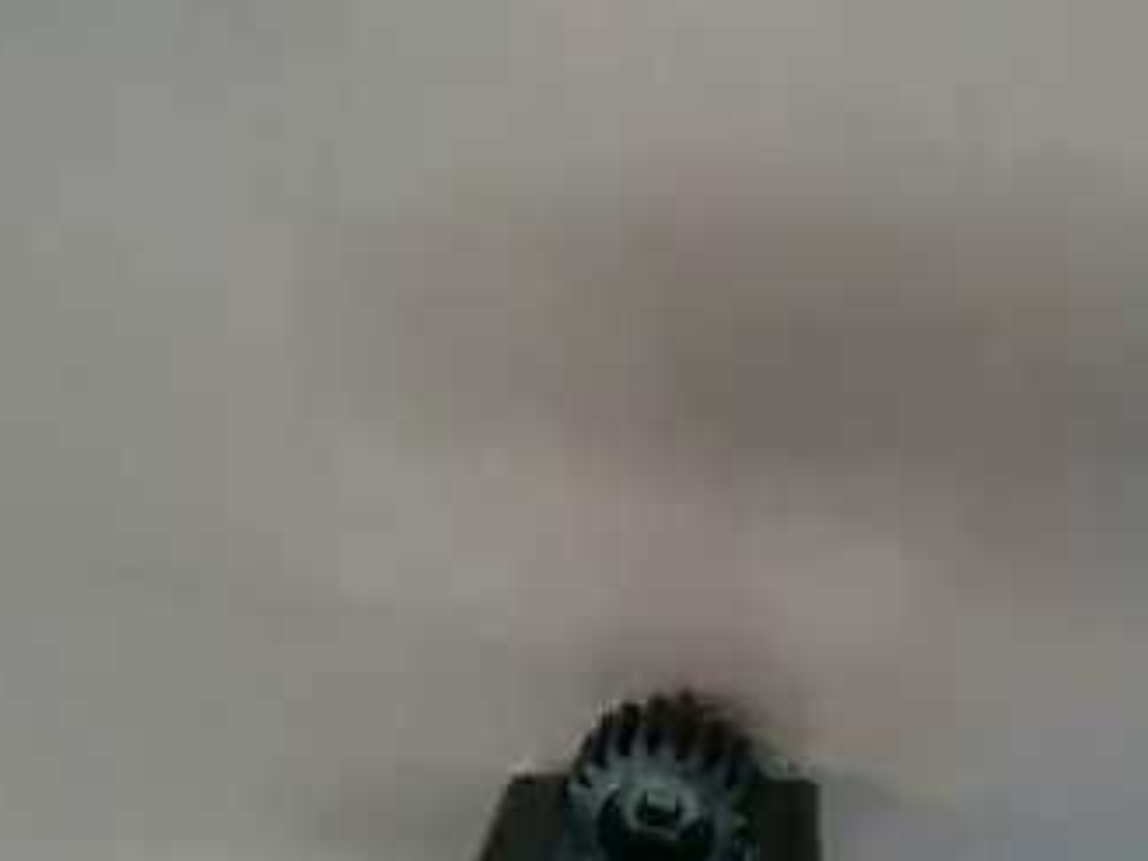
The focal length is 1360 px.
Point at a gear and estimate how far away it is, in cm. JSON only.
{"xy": [666, 768], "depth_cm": 14.2}
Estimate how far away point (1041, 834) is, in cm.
16.5
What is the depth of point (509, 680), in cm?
16.6
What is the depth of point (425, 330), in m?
0.156
